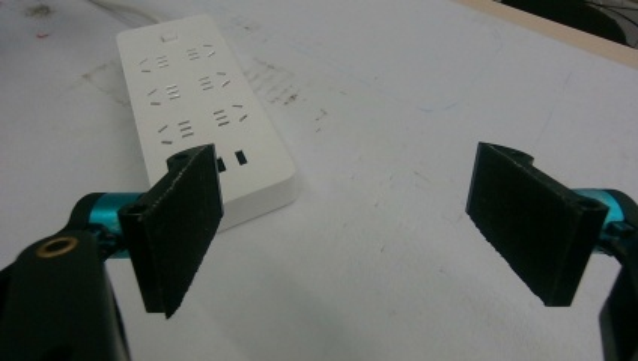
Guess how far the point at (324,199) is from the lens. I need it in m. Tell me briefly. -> About 0.231 m.
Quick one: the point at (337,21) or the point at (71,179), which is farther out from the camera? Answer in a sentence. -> The point at (337,21) is farther.
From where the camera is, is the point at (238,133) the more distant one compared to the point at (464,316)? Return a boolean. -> True
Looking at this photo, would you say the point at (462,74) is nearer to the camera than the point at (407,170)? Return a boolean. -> False
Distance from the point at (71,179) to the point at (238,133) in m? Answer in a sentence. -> It's about 0.129 m.
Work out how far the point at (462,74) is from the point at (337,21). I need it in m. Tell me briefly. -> Straight line: 0.149 m.
